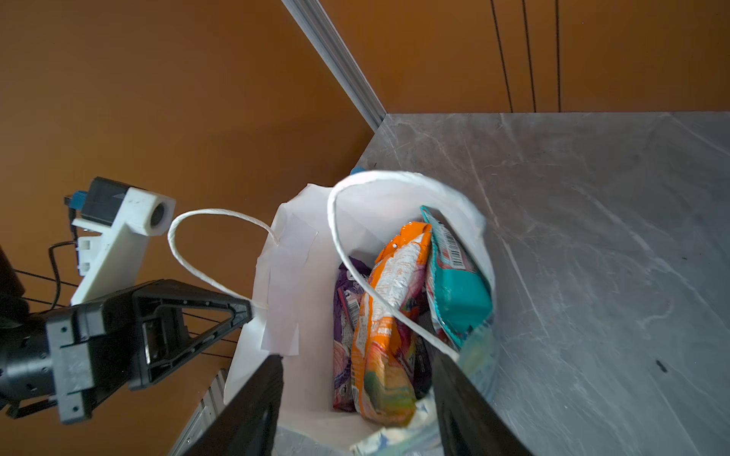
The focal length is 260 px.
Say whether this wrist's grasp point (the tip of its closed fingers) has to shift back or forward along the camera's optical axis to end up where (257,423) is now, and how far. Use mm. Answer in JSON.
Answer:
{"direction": "back", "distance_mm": 20}

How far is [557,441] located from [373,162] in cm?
54.7

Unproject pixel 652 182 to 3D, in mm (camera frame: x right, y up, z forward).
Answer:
(363, 44, 314)

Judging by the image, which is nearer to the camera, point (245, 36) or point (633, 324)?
point (633, 324)

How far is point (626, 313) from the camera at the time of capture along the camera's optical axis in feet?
0.901

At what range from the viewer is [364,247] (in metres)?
0.348

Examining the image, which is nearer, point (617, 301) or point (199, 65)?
point (617, 301)

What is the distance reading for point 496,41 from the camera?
38.9cm

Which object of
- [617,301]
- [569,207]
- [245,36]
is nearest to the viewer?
[617,301]

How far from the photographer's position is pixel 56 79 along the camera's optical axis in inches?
14.24

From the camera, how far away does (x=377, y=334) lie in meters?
0.197

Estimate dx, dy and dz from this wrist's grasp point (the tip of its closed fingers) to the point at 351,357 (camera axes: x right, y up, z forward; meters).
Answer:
(-0.005, -0.094, 0.196)

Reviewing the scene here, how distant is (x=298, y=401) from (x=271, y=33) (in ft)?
1.937

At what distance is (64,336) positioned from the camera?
154mm

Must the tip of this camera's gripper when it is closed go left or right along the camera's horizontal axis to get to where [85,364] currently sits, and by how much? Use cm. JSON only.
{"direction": "left", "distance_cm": 16.3}

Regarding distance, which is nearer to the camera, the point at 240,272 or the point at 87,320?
the point at 87,320

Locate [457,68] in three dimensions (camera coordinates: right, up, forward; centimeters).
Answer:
(18.6, 26.1, 46.7)

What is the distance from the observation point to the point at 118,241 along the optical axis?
0.191 metres

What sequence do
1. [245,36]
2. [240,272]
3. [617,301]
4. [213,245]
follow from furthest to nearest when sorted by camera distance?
1. [240,272]
2. [213,245]
3. [245,36]
4. [617,301]

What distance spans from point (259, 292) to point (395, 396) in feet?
0.457

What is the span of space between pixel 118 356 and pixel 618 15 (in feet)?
1.855

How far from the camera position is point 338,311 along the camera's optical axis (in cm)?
31.4

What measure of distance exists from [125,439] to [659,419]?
863mm

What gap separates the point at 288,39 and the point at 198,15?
0.539ft

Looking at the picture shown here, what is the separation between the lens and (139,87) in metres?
0.417

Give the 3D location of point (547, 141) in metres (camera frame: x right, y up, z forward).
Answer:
(0.310, 0.121, 0.415)

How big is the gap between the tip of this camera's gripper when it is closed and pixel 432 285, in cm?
13.3
